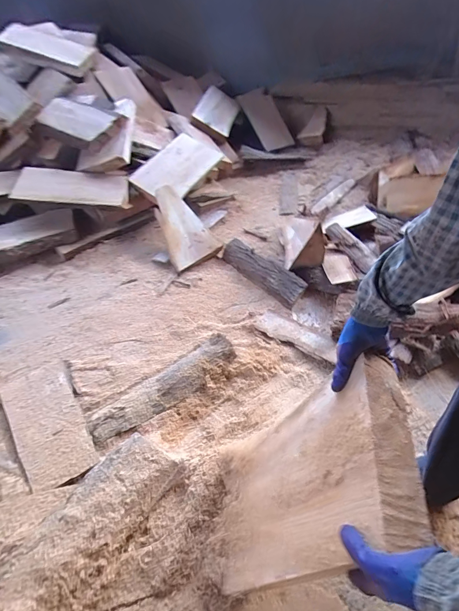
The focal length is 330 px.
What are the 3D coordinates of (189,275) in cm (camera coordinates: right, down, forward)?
(-17.7, -13.0, 160.5)

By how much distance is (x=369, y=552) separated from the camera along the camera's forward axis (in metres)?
0.331

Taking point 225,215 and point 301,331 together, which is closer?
point 301,331

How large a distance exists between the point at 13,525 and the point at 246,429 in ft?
2.076

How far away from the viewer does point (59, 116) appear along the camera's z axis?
7.010 ft

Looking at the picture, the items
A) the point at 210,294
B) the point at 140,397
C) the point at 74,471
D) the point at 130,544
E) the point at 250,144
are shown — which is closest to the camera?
the point at 130,544

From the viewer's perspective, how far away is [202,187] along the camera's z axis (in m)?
2.111

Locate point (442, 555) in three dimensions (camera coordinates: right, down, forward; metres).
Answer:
(0.229, 0.270, 0.301)

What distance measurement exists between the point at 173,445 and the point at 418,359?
2.782 feet

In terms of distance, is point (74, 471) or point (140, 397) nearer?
point (74, 471)

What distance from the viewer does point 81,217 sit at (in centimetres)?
189.6

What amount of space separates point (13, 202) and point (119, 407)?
1450 mm

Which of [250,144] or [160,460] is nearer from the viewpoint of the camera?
[160,460]

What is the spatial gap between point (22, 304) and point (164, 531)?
1255 mm

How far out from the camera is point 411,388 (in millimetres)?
986

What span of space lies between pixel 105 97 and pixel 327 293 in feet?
5.709

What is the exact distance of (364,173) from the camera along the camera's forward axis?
2249mm

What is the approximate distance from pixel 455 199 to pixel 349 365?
28.6 cm

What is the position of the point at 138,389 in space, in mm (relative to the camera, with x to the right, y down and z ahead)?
(-298, 291, 1126)

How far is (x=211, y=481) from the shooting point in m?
0.820

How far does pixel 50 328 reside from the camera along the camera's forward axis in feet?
4.788

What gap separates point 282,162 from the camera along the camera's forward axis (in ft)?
7.893

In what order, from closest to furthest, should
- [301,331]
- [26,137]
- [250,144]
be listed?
[301,331], [26,137], [250,144]
